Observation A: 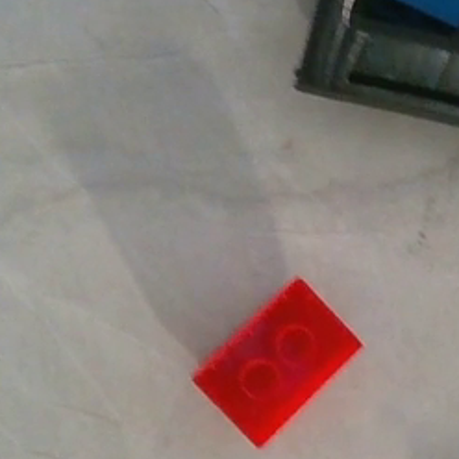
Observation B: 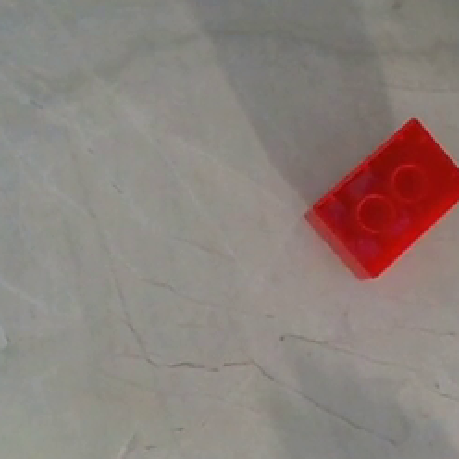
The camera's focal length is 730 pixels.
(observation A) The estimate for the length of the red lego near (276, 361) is 1.9 inches.
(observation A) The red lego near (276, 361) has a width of 1.2 inches.
